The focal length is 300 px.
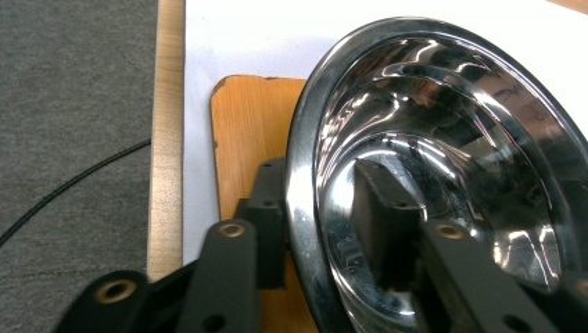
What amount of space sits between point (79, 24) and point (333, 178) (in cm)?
102.1

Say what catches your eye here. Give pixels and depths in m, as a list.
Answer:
- bowl [443, 172]: 0.137 m
- board [247, 131]: 0.122 m

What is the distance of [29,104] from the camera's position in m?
0.730

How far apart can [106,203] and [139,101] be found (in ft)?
0.935

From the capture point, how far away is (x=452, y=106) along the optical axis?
128 mm

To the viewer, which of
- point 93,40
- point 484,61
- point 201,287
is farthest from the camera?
point 93,40

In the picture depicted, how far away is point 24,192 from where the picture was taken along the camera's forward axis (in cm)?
67.3

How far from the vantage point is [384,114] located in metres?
0.124

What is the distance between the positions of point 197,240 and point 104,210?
2.414 feet

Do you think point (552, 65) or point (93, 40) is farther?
point (93, 40)

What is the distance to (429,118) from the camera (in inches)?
5.20

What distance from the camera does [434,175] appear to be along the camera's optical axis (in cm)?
13.6

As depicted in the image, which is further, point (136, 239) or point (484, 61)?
point (136, 239)

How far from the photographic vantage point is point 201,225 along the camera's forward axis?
111mm

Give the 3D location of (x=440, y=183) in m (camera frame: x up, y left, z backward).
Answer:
(-0.008, -0.066, -0.135)

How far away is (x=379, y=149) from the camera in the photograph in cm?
12.9

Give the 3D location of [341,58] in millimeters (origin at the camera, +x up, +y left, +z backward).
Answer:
(31, -14, -86)

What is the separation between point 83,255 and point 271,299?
0.761 metres
